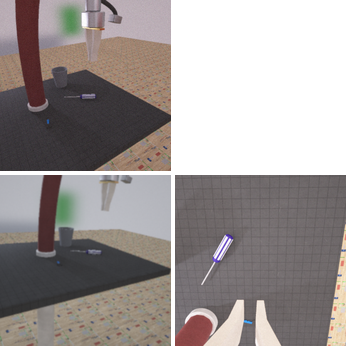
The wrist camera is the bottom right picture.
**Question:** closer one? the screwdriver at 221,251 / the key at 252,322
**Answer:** screwdriver

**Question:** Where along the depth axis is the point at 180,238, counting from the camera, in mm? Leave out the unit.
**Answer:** 342

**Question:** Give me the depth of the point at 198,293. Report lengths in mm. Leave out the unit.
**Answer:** 382

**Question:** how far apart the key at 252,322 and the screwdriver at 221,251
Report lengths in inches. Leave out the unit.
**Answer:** 9.1

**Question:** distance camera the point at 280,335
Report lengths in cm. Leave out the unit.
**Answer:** 41.3

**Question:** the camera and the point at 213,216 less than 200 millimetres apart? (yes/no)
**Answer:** no

